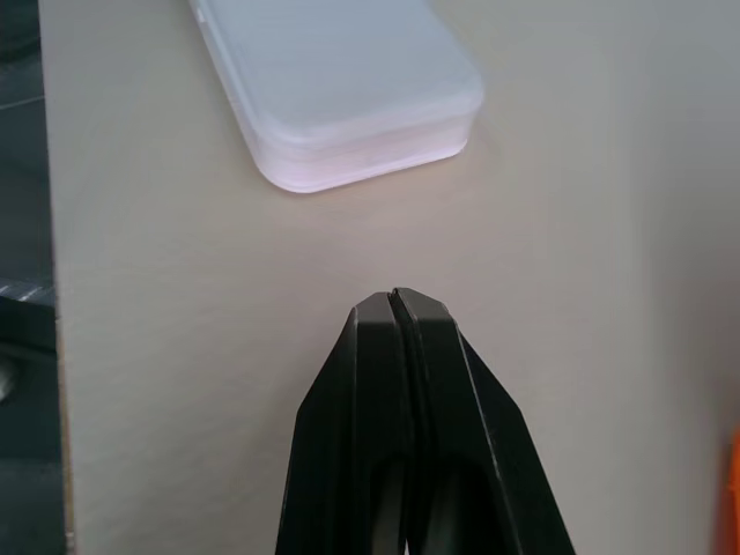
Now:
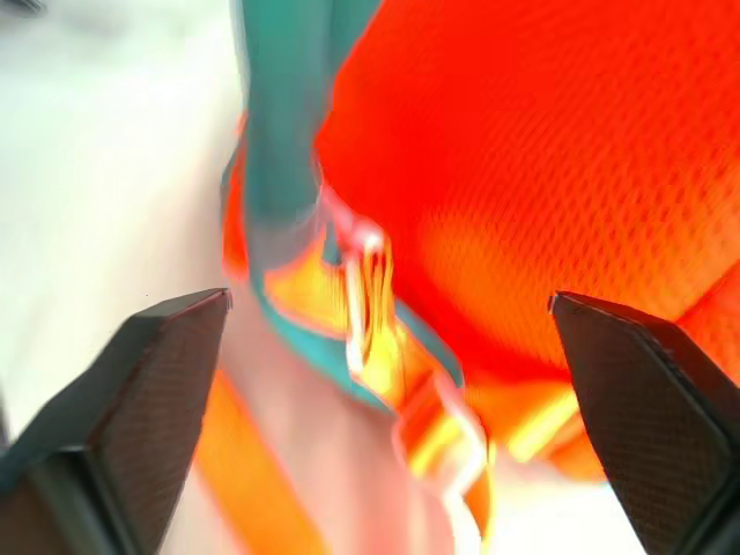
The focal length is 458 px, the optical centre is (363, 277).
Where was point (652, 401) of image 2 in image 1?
on the gripper
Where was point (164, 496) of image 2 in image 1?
on the gripper
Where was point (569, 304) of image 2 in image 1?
on the gripper
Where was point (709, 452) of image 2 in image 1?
on the gripper
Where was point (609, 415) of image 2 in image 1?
on the gripper
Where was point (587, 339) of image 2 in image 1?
on the gripper
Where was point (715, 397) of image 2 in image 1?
on the gripper
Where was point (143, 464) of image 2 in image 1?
on the gripper
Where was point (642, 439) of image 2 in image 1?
on the gripper
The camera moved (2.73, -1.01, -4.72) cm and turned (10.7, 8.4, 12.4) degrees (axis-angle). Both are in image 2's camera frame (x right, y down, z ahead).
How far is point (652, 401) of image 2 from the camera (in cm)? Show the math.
Same point in image 1: it moves with the camera, so can't triangulate
Estimated depth ≈ 6.7 cm
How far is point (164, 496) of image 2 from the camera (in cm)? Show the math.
Same point in image 1: it moves with the camera, so can't triangulate
Estimated depth ≈ 7.0 cm
